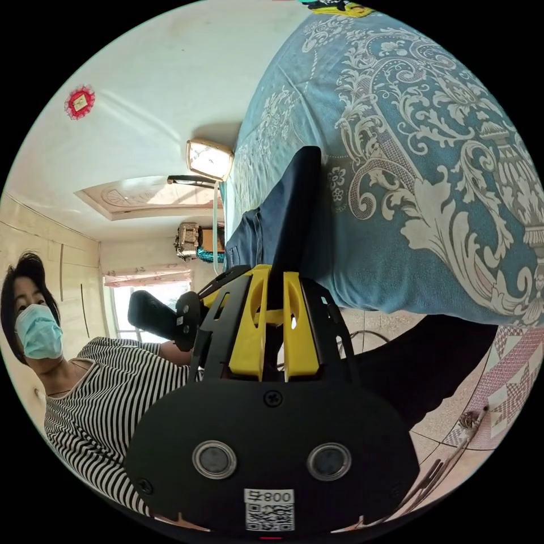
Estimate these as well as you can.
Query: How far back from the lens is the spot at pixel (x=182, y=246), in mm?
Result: 2705 millimetres
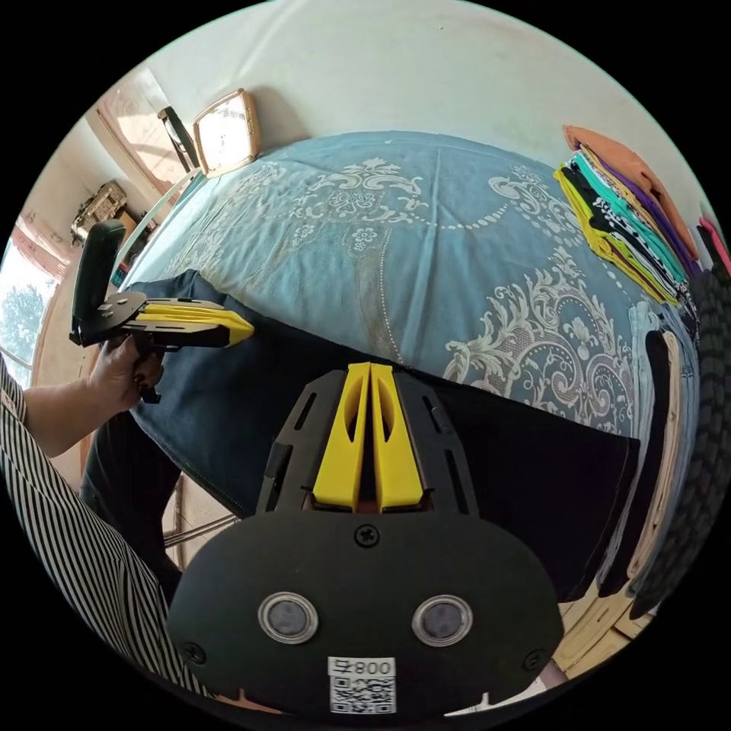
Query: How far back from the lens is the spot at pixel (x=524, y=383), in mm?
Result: 232 millimetres
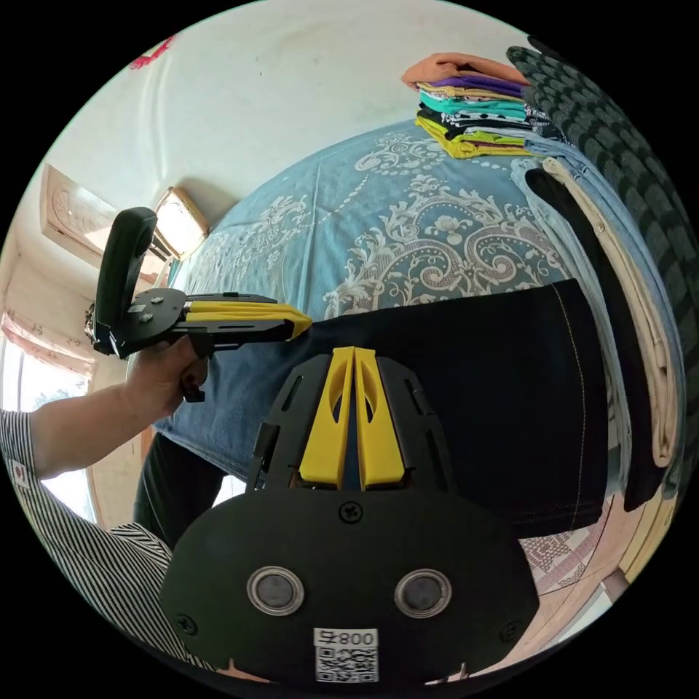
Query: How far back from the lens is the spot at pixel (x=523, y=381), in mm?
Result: 163 millimetres
